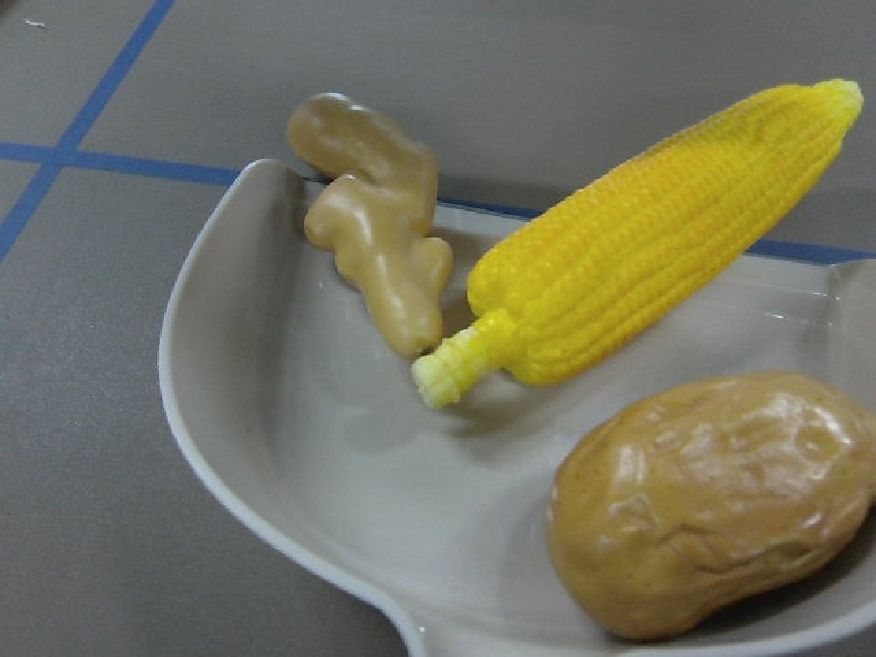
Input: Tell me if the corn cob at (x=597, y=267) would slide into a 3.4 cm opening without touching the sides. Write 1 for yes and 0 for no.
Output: 0
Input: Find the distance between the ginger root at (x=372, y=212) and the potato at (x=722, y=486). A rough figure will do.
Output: I get 14 cm.
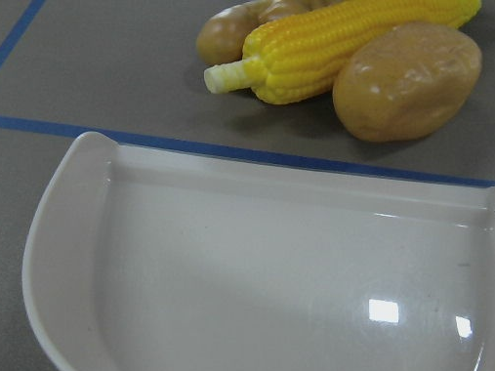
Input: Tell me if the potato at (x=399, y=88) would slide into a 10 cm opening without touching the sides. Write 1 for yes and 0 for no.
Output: 1
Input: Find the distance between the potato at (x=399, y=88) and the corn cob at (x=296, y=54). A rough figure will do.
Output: I get 6 cm.
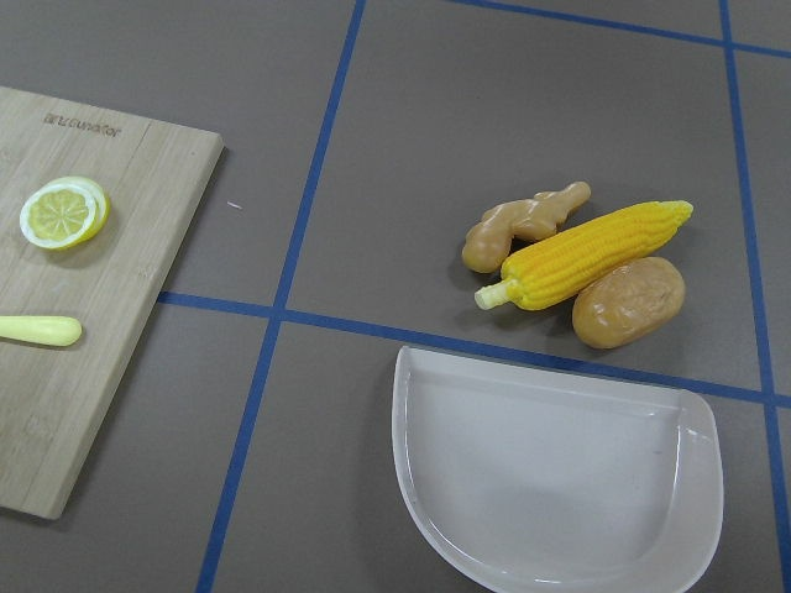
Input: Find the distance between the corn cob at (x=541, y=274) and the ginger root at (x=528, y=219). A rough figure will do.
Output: I get 6 cm.
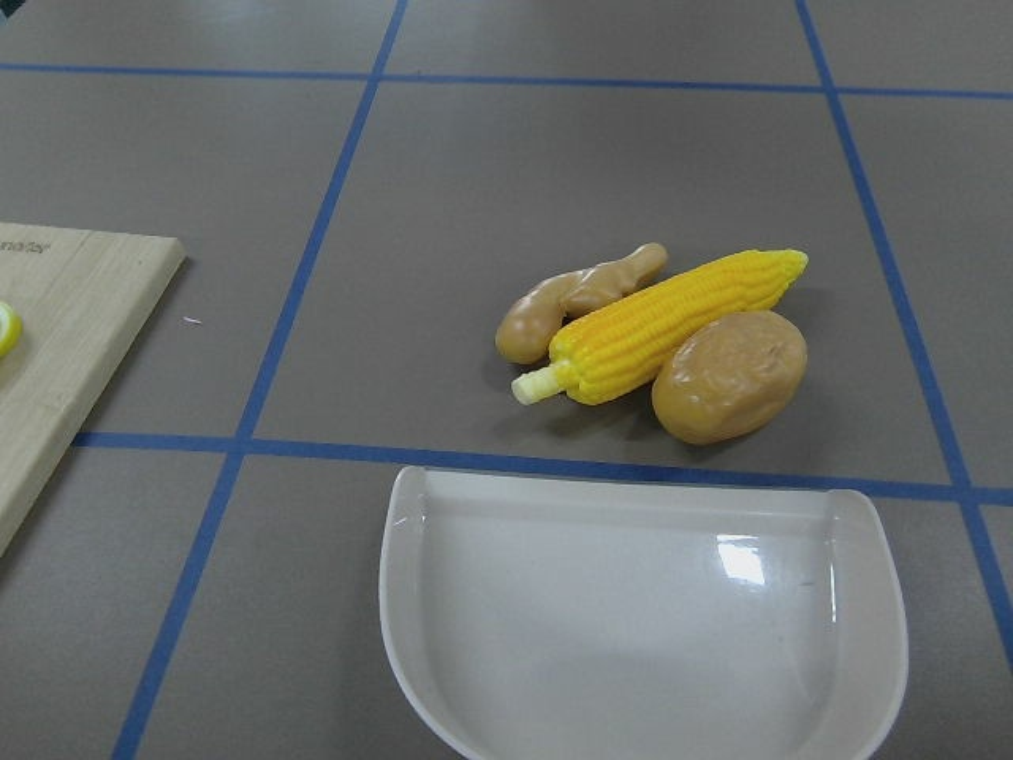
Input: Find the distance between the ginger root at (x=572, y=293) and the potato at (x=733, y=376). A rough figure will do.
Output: I get 12 cm.
